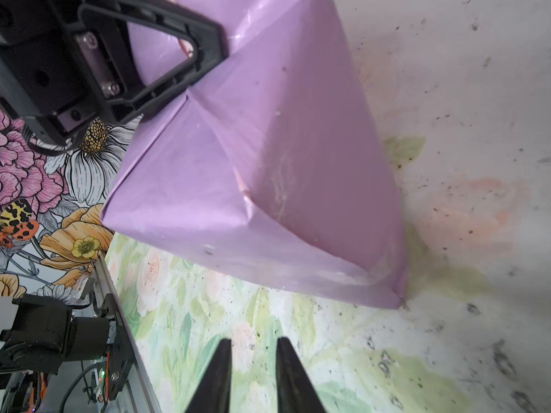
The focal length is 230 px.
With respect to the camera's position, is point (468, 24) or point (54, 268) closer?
point (468, 24)

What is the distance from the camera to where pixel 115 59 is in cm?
11.5

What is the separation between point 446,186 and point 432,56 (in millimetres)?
98

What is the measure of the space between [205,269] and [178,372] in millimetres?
112

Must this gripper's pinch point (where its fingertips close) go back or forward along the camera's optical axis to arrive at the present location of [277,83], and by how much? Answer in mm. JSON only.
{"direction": "back", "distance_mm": 21}

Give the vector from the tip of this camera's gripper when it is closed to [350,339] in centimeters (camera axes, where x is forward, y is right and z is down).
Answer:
(6.5, 6.0, 2.8)

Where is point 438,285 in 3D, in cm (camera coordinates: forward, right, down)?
(13.9, 9.2, 4.3)

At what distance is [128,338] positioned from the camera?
0.342m

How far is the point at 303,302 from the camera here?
184 millimetres

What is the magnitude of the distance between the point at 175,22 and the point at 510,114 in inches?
7.27

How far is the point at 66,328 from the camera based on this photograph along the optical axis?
30.4 cm

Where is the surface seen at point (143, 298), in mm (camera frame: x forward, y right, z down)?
(356, -220, 143)

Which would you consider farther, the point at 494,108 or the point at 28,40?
the point at 494,108

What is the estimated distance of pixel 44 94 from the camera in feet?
0.352

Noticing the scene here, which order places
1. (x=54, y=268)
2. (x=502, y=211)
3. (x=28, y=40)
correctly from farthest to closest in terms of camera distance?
(x=54, y=268) > (x=502, y=211) > (x=28, y=40)

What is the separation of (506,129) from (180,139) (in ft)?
0.583

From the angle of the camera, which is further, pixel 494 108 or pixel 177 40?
pixel 494 108

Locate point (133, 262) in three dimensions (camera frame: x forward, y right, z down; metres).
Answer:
(0.427, -0.283, 0.104)

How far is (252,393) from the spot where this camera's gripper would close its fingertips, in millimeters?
130

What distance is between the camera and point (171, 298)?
0.997 feet

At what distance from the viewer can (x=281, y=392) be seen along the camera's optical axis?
2.75 inches

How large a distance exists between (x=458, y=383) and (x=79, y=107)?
0.796 ft

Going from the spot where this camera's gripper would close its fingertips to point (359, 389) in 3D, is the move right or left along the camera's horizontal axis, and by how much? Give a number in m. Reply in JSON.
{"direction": "right", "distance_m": 0.062}

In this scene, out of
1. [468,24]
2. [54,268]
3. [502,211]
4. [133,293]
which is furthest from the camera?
[54,268]

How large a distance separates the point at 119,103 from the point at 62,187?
0.591 meters

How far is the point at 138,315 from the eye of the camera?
350 mm

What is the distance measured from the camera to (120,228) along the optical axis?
0.353 ft
